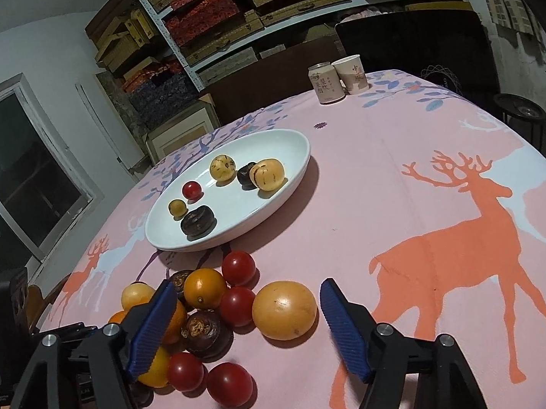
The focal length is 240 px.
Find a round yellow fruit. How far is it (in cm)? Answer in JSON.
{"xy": [155, 377], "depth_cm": 14.2}
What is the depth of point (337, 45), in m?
0.948
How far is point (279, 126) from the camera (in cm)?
47.9
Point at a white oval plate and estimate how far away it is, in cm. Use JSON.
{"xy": [166, 232], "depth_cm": 32.0}
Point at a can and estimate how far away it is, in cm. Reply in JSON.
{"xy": [323, 75], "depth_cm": 41.6}
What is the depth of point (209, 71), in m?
1.267
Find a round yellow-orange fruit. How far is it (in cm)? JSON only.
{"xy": [204, 285], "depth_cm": 17.9}
